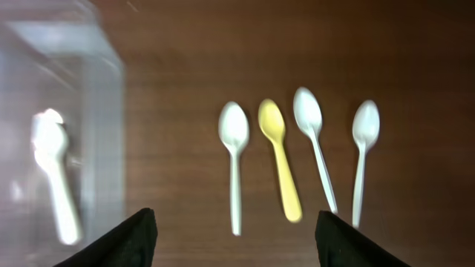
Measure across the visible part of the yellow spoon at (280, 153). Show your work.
Physical size ≈ 16.3 cm
Edges: (265, 100), (299, 220)
Size in pixels = √((299 − 265)² + (220 − 100)²) = 125 px
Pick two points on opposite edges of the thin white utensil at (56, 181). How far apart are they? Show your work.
Physical size ≈ 17.2 cm
Edges: (45, 111), (66, 244)
Size in pixels = √((66 − 45)² + (244 − 111)²) = 135 px
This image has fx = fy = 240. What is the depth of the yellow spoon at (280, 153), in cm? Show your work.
Distance = focal length × physical size / size in pixels = 240 × 16.3 / 125 = 31.3 cm
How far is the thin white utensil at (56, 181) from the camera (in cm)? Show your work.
Distance = focal length × physical size / size in pixels = 240 × 17.2 / 135 = 30.6 cm
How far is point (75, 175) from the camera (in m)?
0.303
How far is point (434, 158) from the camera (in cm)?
34.1
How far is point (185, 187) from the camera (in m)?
0.310
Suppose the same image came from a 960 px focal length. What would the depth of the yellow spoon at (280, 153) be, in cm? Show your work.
Distance = focal length × physical size / size in pixels = 960 × 16.3 / 125 = 125.2 cm
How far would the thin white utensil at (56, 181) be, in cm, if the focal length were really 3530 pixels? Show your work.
Distance = focal length × physical size / size in pixels = 3530 × 17.2 / 135 = 449.7 cm
